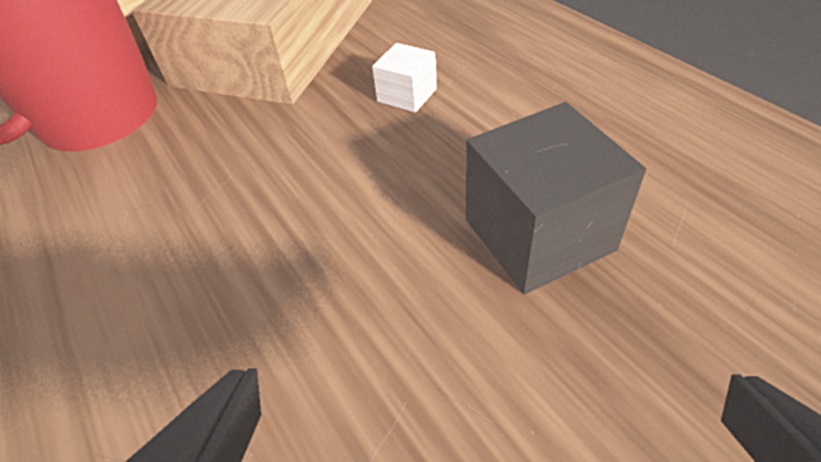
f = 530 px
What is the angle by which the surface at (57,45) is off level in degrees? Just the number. 88
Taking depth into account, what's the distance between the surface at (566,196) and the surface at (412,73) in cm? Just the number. 13
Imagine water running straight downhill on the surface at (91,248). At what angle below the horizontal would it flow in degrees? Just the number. 0
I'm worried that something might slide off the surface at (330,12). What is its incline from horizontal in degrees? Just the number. 90
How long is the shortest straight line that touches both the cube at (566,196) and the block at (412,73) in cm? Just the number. 8
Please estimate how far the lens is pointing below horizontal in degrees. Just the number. 49
